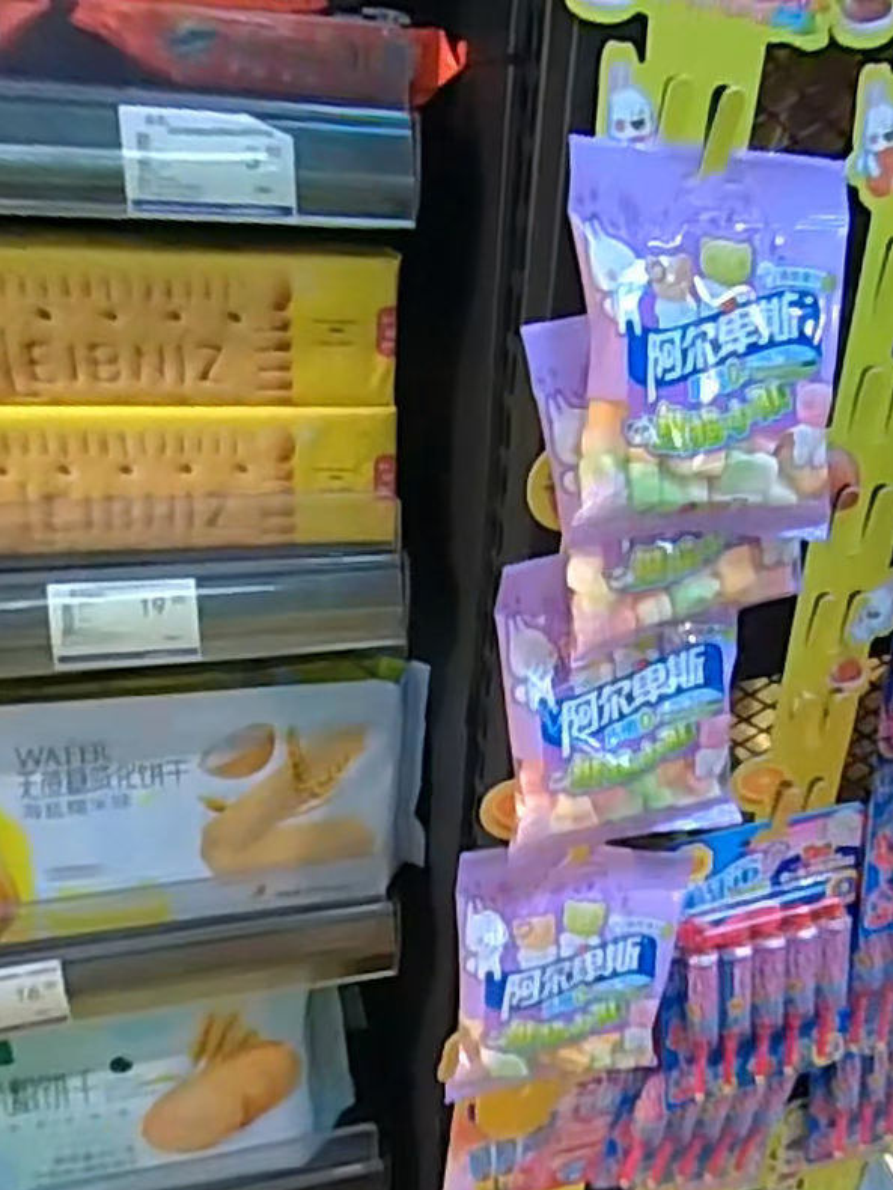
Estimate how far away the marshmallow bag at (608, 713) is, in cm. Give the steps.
Edges: (560, 555), (560, 839)
Actual span ≈ 12.6 cm
Apparent span = 839 - 555 = 284 px
Focal length ≈ 1020 px
Distance = focal length × actual span / apparent span = 1020 × 12.6 / 284 = 45.3 cm
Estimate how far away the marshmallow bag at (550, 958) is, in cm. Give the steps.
Edges: (567, 851), (565, 1077)
Actual span ≈ 11.4 cm
Apparent span = √((567 - 565)² + (1077 - 851)²) = 226 px
Distance = focal length × actual span / apparent span = 1020 × 11.4 / 226 = 51.5 cm
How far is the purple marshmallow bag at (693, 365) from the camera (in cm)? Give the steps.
Edges: (691, 147), (691, 533)
Actual span ≈ 14.6 cm
Apparent span = 533 - 147 = 386 px
Distance = focal length × actual span / apparent span = 1020 × 14.6 / 386 = 38.6 cm
